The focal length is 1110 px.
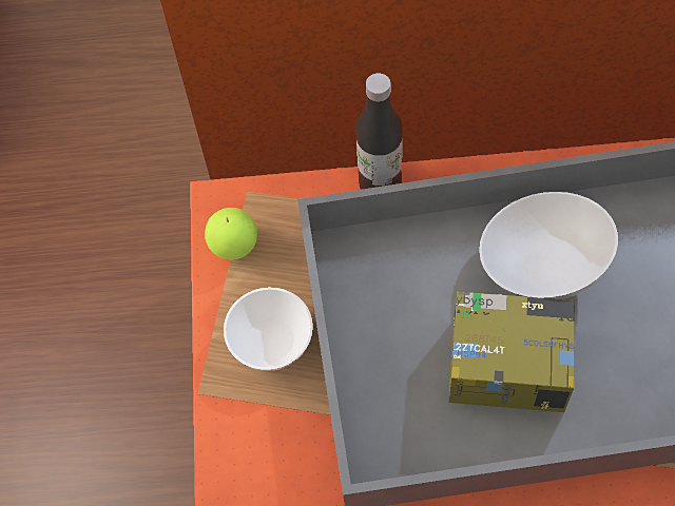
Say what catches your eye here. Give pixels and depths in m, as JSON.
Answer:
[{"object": "box", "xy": [513, 351], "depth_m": 1.338}, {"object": "bowl", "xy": [268, 329], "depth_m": 1.457}, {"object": "bottle", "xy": [379, 137], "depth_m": 1.416}]

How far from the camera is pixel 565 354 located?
133.3 cm

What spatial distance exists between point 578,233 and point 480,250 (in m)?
0.134

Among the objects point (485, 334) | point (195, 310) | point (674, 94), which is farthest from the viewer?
point (674, 94)

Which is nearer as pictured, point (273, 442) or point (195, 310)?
point (273, 442)

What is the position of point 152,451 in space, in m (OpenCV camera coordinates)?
(-0.348, 0.373, 2.077)

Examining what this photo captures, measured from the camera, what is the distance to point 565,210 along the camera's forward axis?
147.3cm

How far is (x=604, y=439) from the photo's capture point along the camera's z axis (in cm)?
137.1

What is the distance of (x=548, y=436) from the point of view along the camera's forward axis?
1.375 metres

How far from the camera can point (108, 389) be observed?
2.139 m

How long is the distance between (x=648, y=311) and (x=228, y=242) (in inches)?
21.67

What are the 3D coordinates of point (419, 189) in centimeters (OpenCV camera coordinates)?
(10.7, -8.4, 146.8)

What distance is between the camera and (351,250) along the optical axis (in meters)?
1.508

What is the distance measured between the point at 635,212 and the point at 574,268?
144 mm

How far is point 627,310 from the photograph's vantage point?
144.9 cm

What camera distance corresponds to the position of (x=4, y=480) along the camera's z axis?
206.3 cm

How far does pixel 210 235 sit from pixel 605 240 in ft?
1.676

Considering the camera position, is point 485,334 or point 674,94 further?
point 674,94
